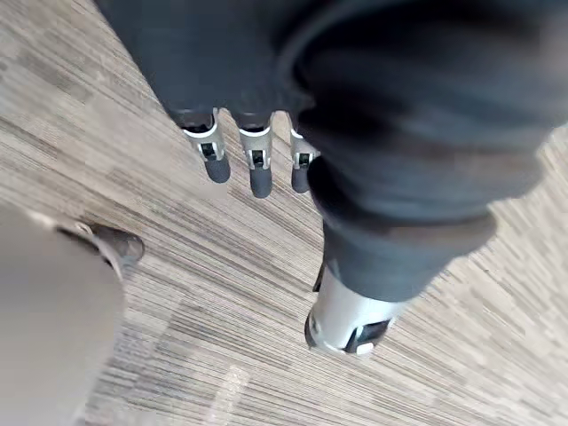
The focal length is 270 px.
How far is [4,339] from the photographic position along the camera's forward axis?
0.119m

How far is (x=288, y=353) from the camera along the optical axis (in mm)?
610

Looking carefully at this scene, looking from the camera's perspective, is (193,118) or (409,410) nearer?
(193,118)

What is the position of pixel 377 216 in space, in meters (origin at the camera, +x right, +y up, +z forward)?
(0.021, 0.001, 0.067)

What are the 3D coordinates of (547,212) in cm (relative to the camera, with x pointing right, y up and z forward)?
(116.5, 4.4, 122.8)

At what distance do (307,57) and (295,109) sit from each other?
0.062ft

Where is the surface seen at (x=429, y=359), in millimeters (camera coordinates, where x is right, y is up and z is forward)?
(419, -420, 822)

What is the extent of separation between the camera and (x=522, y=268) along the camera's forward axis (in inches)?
43.51

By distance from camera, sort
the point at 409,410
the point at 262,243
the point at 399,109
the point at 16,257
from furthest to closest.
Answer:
1. the point at 409,410
2. the point at 262,243
3. the point at 16,257
4. the point at 399,109

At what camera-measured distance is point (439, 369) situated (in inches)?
33.13

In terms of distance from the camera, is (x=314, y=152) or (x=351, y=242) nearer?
(x=351, y=242)

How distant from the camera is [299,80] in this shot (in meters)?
0.067

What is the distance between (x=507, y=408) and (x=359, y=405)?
30.43 inches

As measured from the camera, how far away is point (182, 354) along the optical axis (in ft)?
1.666

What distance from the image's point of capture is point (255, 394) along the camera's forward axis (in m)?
0.571

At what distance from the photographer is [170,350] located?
0.499 m

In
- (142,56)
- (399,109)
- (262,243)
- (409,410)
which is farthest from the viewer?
(409,410)

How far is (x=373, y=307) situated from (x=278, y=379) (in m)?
0.601

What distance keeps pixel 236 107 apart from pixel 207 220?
0.475 meters

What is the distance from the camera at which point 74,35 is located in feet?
1.465

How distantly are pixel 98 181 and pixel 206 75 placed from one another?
0.498 metres

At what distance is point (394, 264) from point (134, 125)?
1.804 ft
